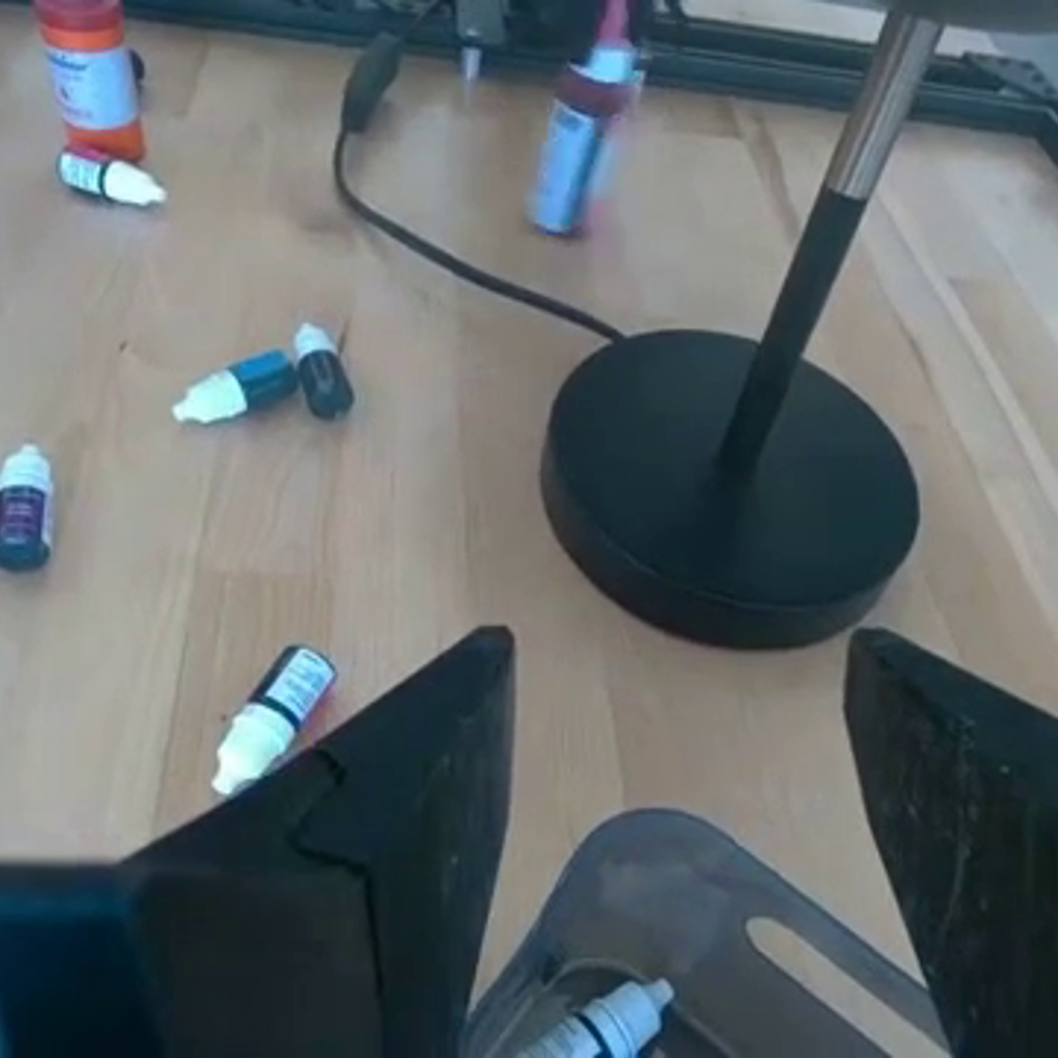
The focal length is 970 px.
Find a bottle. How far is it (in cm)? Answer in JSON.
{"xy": [101, 63], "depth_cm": 42.5}
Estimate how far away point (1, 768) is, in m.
0.273
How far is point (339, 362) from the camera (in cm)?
38.6
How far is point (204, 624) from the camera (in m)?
0.315
